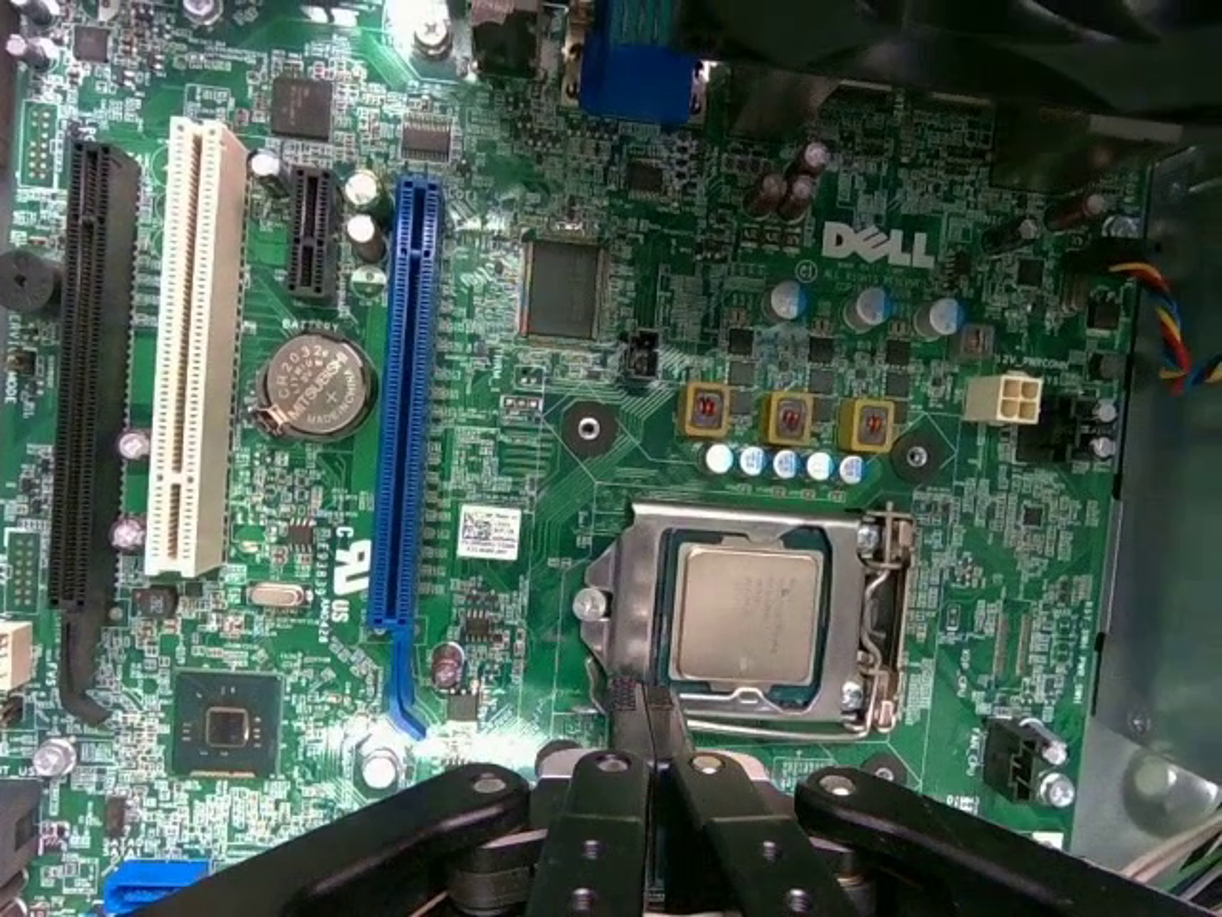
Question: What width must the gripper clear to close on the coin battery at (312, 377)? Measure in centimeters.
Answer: Roughly 2.3 cm.

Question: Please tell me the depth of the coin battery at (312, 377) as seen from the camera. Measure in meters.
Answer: 0.153 m from the camera.

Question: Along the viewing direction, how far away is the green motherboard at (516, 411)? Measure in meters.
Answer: Around 0.163 m.

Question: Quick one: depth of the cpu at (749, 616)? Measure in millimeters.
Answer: It's about 165 mm away.

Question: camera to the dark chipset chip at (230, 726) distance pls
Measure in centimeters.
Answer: Around 15.9 cm.

